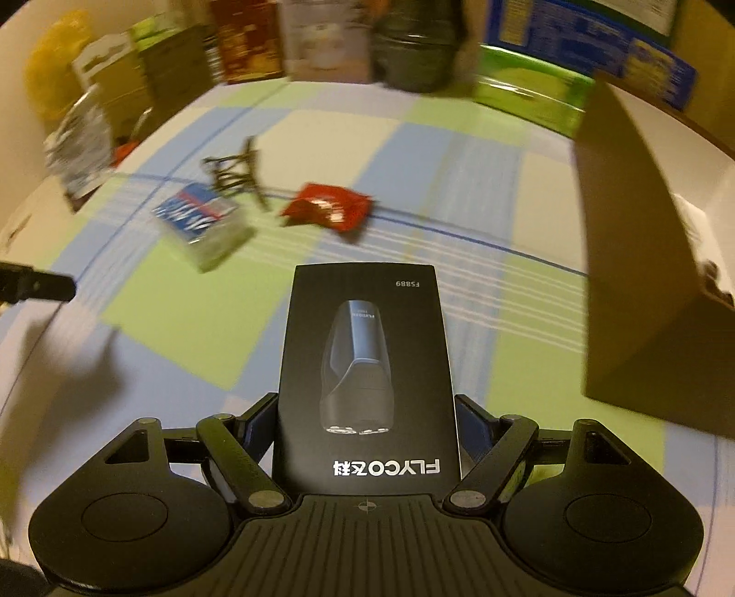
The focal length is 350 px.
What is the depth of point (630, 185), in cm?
17.3
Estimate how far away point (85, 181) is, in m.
0.732
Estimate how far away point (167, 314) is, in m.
0.226
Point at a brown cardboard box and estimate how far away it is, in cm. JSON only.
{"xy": [659, 340], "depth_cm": 12.0}
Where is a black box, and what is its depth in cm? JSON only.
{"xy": [366, 401], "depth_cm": 12.0}
